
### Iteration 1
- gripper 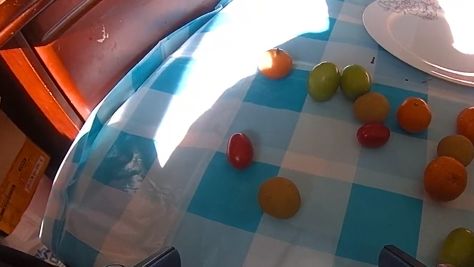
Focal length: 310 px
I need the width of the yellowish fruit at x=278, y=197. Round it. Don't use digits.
One inch.

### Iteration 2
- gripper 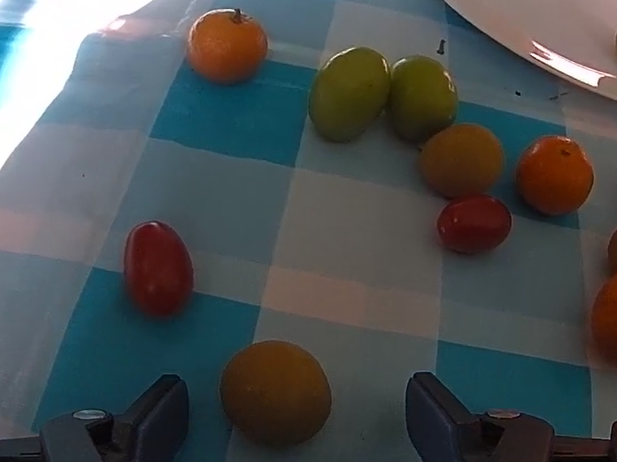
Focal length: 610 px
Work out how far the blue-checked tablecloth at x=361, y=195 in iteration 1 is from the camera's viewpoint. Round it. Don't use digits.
Nine inches.
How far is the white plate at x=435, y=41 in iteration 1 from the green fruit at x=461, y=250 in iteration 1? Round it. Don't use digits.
Ten inches.
